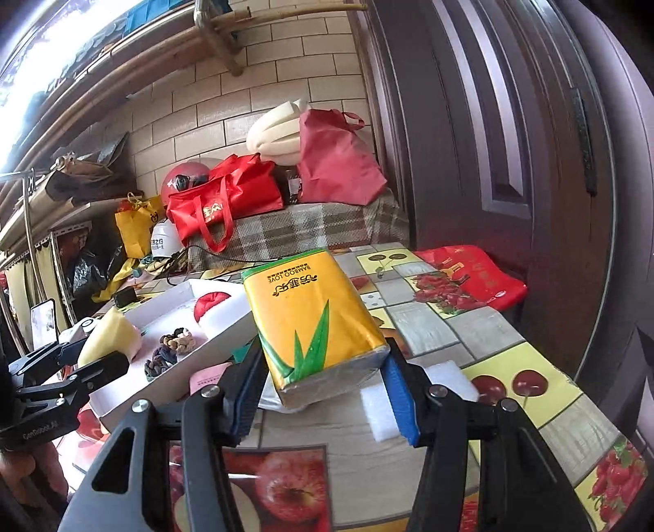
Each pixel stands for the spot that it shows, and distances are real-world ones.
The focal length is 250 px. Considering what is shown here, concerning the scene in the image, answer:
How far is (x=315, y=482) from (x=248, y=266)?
0.59m

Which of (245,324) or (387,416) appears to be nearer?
(387,416)

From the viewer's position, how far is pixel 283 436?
0.18m

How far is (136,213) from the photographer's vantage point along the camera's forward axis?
32.24 inches

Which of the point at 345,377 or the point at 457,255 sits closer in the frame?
the point at 345,377

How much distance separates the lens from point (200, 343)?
0.32 m

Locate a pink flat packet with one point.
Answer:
(204,381)

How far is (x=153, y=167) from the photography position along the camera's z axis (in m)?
0.97

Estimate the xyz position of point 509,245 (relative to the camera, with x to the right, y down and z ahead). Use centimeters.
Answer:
(47.9, -8.0, 51.9)

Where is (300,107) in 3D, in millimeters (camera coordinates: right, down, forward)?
(-83, -590, 734)

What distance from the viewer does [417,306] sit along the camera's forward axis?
13.18 inches

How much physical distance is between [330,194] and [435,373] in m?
0.63

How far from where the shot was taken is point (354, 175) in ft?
2.23

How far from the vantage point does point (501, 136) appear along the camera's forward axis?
1.443ft

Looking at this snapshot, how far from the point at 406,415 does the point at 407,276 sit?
15.26 inches

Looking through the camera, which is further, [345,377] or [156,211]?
[156,211]

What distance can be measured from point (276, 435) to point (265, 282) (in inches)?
5.54

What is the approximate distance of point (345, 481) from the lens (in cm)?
13.0
